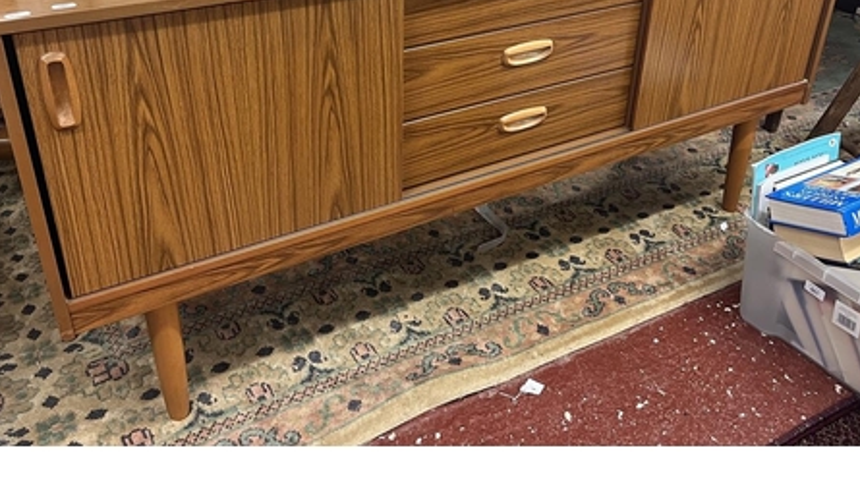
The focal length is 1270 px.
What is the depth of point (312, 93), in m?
2.083
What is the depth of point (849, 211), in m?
2.262
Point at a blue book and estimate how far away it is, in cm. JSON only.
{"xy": [789, 169], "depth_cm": 248.5}
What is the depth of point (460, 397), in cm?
229.7
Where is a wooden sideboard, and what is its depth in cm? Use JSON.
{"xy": [385, 84], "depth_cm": 214.6}
